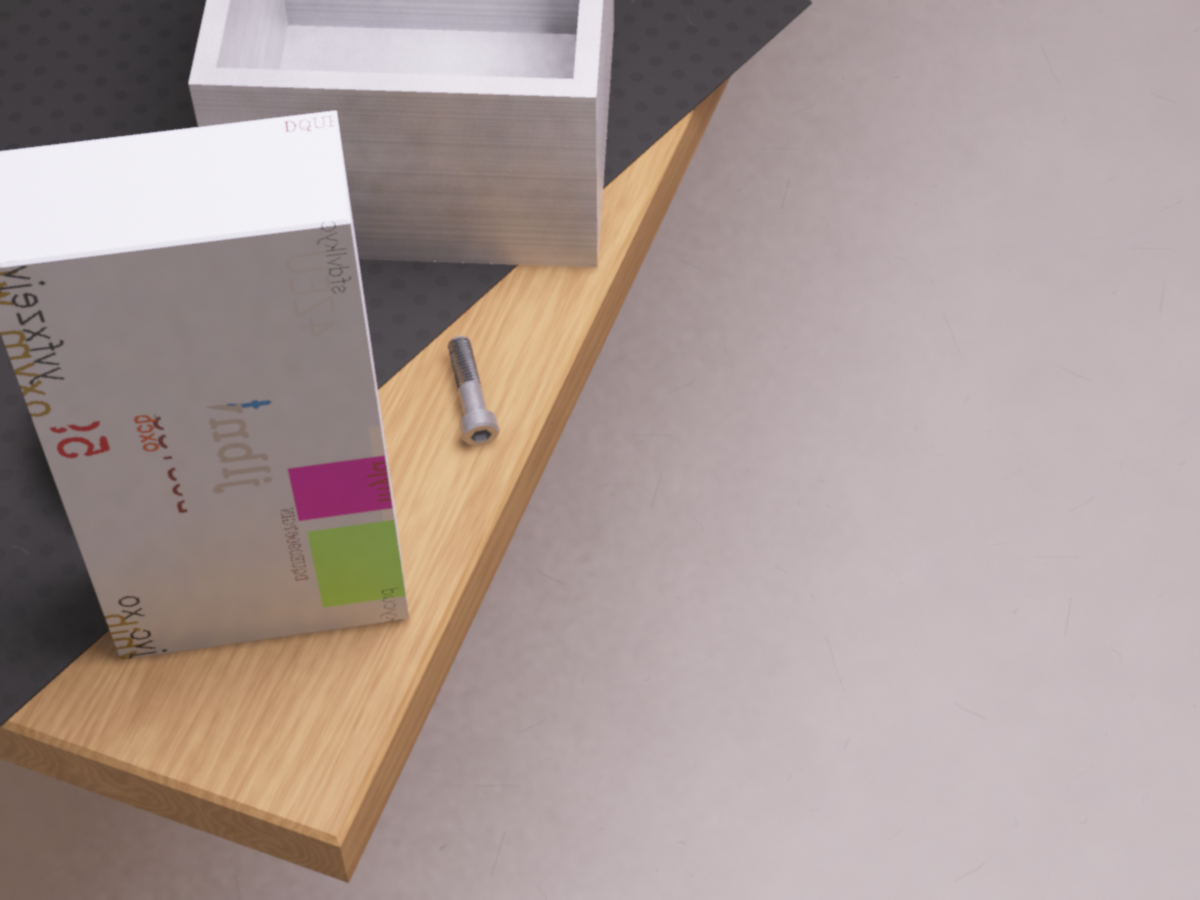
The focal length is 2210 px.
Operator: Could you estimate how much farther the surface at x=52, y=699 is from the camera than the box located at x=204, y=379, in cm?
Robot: It's 9.7 cm farther away.
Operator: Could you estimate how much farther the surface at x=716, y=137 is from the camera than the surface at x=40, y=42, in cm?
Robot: It's 81.0 cm farther away.
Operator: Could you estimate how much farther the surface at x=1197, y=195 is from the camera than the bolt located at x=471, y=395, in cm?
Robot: It's 88.1 cm farther away.
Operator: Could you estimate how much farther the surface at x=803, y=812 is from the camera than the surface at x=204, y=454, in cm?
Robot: It's 72.6 cm farther away.
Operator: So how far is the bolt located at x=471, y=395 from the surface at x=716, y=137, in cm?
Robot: Somewhere around 94.8 cm.
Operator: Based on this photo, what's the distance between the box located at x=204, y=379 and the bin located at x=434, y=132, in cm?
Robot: Roughly 16.9 cm.
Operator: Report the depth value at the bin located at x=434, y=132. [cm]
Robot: It's 70.2 cm away.
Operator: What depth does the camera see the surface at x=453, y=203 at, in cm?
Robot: It's roughly 72.9 cm from the lens.
